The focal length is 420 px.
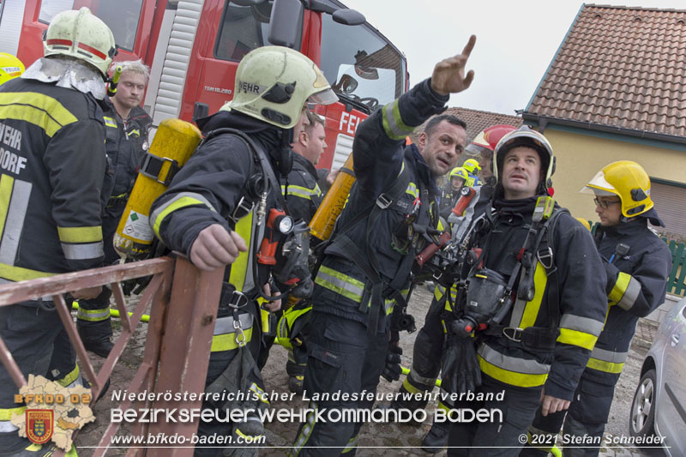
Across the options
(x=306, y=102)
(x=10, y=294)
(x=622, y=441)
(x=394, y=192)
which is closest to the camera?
(x=10, y=294)

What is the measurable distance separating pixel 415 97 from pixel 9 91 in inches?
71.7

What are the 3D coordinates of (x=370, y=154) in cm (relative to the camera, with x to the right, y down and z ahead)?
(14, -39, 223)

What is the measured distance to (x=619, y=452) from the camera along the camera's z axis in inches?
154

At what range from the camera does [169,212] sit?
4.53 feet

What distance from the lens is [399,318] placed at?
2.83m

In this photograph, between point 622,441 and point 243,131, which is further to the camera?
point 622,441

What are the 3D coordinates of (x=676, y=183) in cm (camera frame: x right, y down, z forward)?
(883, -121, 1122)

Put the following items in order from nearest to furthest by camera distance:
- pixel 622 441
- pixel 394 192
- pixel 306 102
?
pixel 306 102 → pixel 394 192 → pixel 622 441

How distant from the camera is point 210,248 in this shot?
1271 mm

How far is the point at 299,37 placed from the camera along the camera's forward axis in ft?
14.5

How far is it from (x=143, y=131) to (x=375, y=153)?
10.3ft

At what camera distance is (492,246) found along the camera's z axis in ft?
8.39

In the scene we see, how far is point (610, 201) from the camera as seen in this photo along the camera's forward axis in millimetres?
3221

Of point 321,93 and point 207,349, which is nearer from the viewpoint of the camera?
point 207,349

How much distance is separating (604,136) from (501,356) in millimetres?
11988

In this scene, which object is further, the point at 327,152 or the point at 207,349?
the point at 327,152

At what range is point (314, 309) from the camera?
259 cm

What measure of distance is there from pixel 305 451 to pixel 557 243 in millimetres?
1802

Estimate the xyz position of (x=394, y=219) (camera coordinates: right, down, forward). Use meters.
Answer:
(0.31, -0.06, 2.53)

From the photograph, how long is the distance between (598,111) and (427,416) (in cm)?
1168

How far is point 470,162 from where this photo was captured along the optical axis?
10.2m

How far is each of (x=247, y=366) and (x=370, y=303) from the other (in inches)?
36.4
